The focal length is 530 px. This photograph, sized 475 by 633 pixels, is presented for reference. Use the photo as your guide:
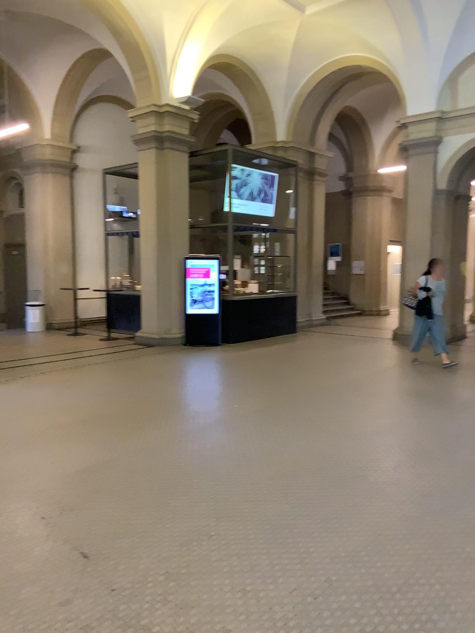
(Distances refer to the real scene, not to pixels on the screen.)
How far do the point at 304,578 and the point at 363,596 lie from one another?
0.31 m

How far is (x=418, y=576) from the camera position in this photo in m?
2.72

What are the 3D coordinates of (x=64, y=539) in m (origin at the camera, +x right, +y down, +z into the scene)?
(-1.01, 1.34, 3.07)

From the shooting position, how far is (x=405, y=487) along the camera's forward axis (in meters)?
3.80

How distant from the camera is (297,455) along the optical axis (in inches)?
174

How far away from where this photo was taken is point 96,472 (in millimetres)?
4031

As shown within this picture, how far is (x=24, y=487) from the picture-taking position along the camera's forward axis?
12.3 feet

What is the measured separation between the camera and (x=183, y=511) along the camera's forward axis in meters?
3.42

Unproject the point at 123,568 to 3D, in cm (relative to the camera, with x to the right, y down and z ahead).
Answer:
(-60, 137, 279)

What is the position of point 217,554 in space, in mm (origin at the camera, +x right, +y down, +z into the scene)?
(-105, 1364, 2936)

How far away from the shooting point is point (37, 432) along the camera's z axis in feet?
16.0

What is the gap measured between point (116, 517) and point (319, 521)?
128cm

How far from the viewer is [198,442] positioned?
15.4ft

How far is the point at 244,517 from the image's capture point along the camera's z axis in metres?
3.36
